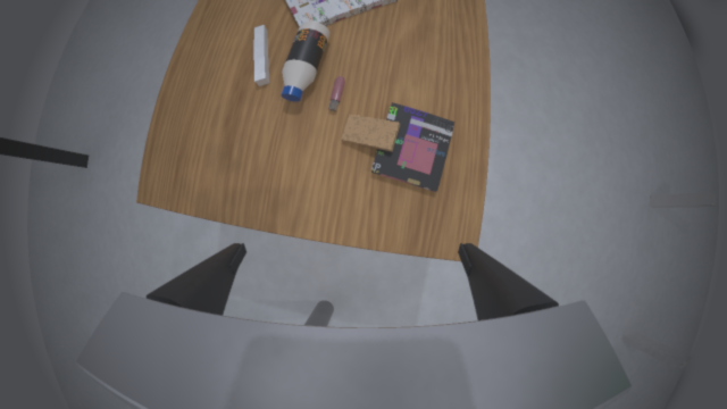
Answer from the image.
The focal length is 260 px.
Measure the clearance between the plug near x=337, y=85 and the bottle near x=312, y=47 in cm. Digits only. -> 3
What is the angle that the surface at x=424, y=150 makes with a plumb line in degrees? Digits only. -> 90
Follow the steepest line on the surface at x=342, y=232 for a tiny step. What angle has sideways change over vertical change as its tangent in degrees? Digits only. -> 90
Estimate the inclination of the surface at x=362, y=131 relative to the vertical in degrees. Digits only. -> 74
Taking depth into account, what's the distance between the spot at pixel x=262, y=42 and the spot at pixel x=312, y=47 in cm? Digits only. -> 11
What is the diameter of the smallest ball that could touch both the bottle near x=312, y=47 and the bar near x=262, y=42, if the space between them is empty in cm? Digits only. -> 3
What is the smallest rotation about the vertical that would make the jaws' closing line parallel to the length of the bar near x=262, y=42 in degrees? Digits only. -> 81
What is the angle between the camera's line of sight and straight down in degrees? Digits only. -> 3
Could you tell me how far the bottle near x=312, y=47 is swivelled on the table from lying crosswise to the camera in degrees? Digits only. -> 77
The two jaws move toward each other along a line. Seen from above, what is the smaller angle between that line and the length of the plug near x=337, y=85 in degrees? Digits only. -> 78
